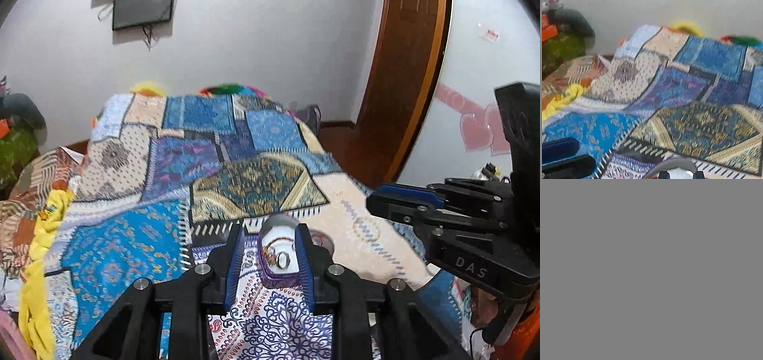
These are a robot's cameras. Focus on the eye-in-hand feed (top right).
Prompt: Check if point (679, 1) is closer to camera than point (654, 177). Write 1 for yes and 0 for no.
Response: 0

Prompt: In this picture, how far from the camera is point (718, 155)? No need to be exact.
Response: Roughly 277 mm.

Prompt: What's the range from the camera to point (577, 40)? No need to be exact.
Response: 1717 mm, roughly.

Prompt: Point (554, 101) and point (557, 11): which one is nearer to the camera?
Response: Point (554, 101) is the nearer one.

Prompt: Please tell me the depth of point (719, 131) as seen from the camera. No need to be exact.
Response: I'd estimate 314 mm.

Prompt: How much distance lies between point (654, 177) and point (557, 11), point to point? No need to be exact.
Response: About 1720 mm apart.

